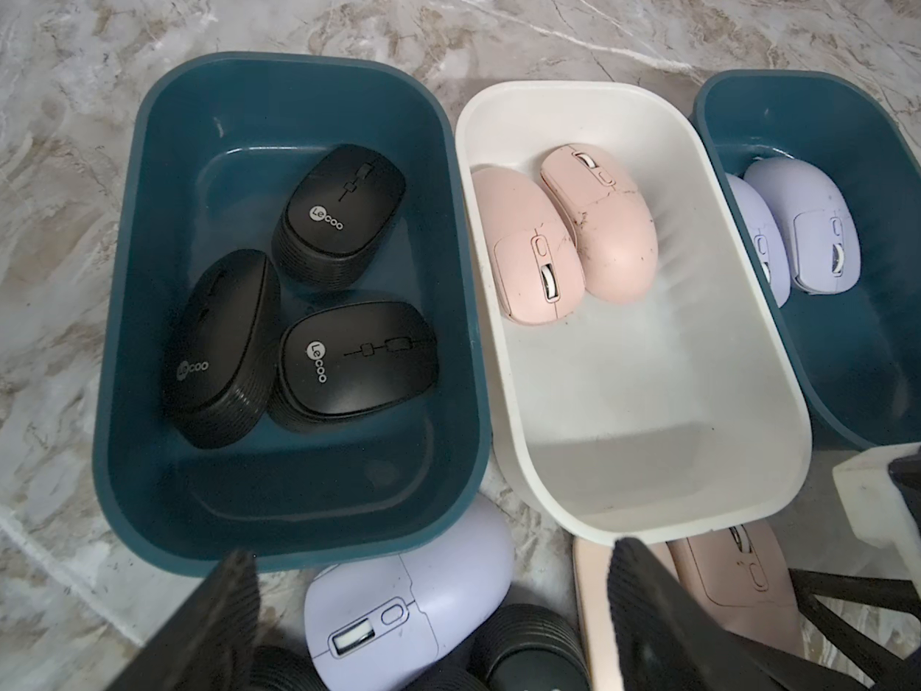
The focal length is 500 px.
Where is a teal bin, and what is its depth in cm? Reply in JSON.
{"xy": [356, 491], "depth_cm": 26.0}
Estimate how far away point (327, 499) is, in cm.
25.7
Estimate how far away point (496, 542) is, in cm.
25.1
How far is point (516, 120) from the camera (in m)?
0.32
